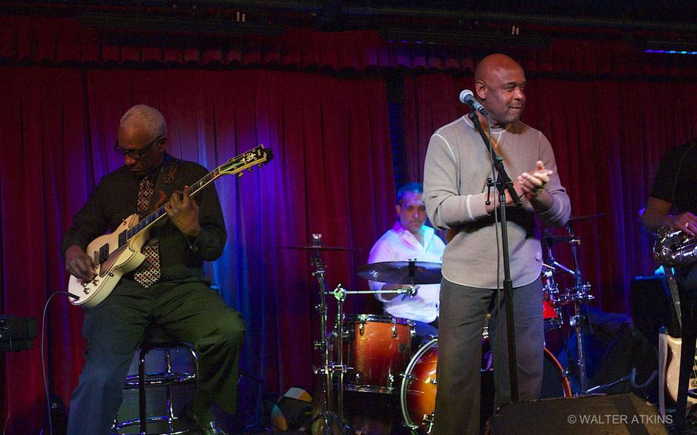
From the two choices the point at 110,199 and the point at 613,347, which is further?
the point at 613,347

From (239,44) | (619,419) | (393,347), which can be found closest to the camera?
(619,419)

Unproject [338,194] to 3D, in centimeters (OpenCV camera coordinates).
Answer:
(-9, -20, 548)

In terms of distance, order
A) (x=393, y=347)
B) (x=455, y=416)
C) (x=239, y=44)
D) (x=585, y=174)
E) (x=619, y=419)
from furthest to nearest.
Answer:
(x=585, y=174), (x=239, y=44), (x=393, y=347), (x=455, y=416), (x=619, y=419)

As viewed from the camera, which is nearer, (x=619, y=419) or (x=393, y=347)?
(x=619, y=419)

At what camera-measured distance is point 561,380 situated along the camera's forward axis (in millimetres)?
4207

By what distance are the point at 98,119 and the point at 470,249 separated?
11.8ft

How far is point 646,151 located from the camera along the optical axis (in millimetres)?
6387

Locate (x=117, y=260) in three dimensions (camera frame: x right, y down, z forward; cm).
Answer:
(-129, 24, 343)

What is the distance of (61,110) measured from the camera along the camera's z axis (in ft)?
16.3

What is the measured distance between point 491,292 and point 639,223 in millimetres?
4311

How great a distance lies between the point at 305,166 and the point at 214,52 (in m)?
1.23

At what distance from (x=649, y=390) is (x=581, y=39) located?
134 inches

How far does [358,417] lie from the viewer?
14.1 feet

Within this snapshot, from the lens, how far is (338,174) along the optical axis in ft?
18.0

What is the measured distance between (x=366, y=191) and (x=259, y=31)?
5.53 ft

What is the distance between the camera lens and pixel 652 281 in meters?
5.84

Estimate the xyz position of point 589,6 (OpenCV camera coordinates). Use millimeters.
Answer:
(2297, -2012, 5848)

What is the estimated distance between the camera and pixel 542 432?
2.12 metres

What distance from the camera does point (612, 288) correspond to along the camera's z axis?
6.19 meters

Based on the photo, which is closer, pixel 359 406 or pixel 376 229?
pixel 359 406

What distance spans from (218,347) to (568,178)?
4215 mm

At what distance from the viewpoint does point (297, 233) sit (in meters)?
5.35
